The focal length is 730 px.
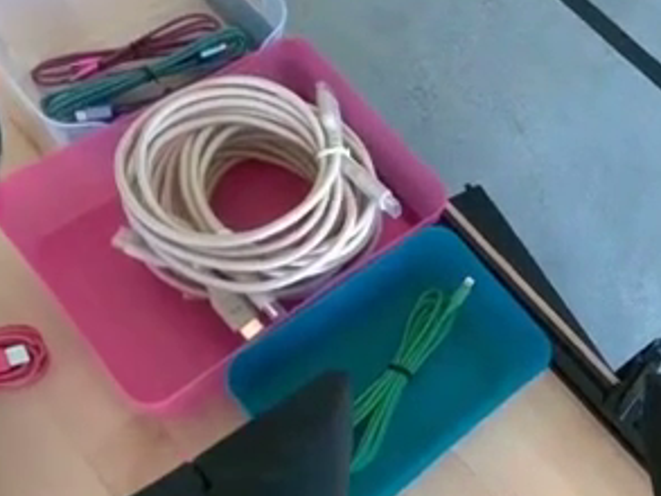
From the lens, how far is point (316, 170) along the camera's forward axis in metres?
0.505

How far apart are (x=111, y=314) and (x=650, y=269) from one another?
1.349m

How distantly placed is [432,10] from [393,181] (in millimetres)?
1463

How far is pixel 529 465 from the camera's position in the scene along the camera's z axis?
49.8 cm

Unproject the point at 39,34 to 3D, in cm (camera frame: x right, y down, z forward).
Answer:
(-22.9, -17.0, 63.1)

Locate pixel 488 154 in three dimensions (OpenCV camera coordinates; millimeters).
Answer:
(367, -216, 1672)

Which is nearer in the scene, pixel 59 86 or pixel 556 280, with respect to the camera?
pixel 59 86

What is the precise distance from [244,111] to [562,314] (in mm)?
275

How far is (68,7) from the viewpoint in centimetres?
62.8

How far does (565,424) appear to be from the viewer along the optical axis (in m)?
0.513

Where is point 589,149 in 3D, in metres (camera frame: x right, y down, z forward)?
(0.624, -0.237, 1.706)

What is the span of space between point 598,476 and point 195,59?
0.447 metres

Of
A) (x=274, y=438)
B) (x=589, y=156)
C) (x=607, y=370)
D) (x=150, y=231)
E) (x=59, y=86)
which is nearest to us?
(x=274, y=438)

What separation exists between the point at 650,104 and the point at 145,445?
5.524 feet

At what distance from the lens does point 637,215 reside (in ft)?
5.340

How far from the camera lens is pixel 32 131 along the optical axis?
1.946 feet

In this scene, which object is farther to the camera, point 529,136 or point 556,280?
point 529,136

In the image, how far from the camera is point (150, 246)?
1.620 ft

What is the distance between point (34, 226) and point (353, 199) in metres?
0.222

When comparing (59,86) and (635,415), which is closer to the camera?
(635,415)

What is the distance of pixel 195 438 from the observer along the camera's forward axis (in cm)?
49.5

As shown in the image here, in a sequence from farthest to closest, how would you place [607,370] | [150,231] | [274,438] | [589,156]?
[589,156]
[607,370]
[150,231]
[274,438]

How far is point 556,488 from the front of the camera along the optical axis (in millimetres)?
492
